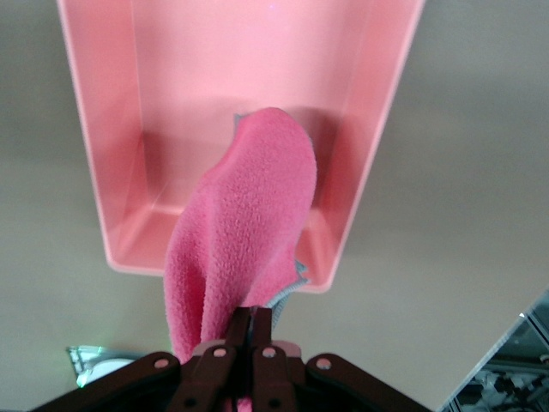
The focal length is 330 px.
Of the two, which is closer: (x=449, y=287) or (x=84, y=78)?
(x=84, y=78)

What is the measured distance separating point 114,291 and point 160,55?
36.8 centimetres

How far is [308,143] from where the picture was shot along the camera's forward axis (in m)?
0.212

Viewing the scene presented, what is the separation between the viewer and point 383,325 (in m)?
0.563

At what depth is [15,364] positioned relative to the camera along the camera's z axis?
24.80 inches

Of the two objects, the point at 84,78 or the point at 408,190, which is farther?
the point at 408,190

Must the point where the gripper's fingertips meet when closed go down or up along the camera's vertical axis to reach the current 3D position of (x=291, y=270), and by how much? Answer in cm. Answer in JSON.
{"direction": "up", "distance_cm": 2.7}

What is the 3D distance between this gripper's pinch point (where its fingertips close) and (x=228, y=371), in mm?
57

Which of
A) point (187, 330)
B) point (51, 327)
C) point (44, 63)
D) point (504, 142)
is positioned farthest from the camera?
point (51, 327)

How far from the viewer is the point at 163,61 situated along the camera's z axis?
1.101ft

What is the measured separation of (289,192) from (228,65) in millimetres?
210

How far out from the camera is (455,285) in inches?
20.07

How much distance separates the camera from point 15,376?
653 millimetres

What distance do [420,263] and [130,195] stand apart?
1.328 feet

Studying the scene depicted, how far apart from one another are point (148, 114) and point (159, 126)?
0.054 feet

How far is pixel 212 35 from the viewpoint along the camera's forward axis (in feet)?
1.059

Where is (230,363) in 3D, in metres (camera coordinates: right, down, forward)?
(-0.016, 0.053, 0.112)

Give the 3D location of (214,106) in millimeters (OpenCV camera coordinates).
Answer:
(-67, -109, 361)

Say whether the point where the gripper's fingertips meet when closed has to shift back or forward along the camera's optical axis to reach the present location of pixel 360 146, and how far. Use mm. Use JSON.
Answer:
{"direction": "forward", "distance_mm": 141}

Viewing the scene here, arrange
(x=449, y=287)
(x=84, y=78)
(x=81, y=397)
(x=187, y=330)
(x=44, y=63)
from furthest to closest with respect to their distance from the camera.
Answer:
(x=449, y=287)
(x=44, y=63)
(x=84, y=78)
(x=187, y=330)
(x=81, y=397)

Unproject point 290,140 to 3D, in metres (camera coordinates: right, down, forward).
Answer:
(0.009, -0.042, 0.207)

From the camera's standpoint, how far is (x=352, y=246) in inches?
18.41

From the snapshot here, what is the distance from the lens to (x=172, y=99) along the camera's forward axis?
1.168ft

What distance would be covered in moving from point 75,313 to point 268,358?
0.562 meters

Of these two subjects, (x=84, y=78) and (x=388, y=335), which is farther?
(x=388, y=335)

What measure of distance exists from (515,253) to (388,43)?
38.6 cm

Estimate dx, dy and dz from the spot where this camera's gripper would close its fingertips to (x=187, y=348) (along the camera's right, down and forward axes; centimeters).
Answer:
(-3.4, 1.2, 0.3)
